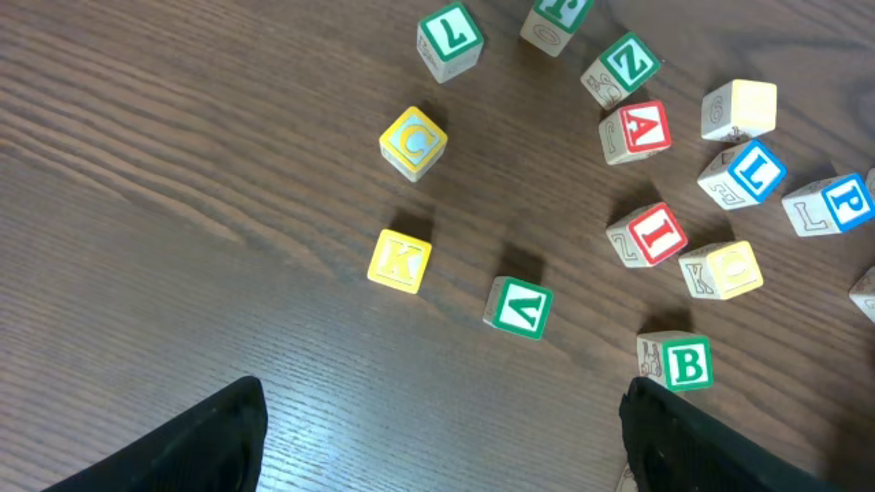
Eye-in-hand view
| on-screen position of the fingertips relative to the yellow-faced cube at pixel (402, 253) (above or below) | below |
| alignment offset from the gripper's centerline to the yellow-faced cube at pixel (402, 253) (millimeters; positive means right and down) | -21, 42 |
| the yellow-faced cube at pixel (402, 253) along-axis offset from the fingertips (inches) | 6.1 |
